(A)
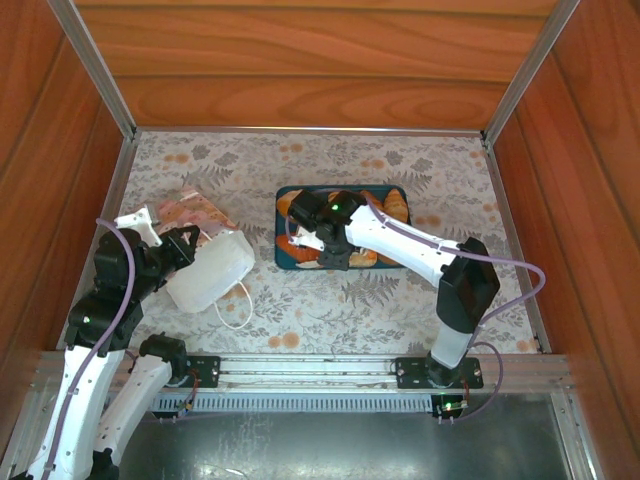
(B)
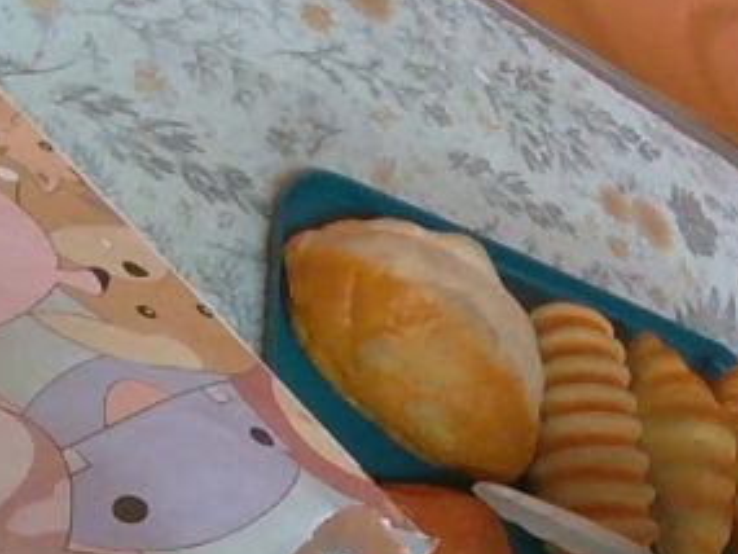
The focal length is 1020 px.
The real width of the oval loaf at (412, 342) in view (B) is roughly 9 cm.
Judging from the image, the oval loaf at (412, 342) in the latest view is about 15 cm long.
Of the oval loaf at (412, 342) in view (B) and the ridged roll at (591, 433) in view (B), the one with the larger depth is the ridged roll.
